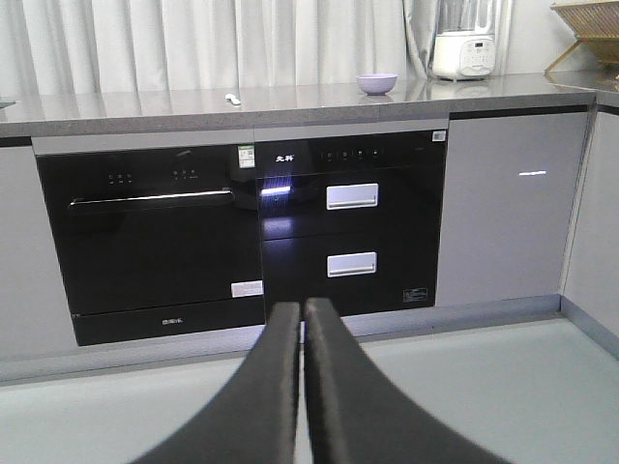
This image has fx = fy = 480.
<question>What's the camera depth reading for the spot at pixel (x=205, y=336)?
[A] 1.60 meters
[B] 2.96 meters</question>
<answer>[A] 1.60 meters</answer>
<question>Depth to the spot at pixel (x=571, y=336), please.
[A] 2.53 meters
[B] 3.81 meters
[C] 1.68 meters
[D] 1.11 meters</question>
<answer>[C] 1.68 meters</answer>
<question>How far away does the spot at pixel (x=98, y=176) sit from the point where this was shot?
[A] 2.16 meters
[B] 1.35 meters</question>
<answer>[B] 1.35 meters</answer>
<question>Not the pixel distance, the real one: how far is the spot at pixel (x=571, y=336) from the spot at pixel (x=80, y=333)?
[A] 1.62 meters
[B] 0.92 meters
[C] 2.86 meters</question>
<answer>[A] 1.62 meters</answer>
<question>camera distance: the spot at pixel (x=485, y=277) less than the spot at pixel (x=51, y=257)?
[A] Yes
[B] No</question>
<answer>[B] No</answer>
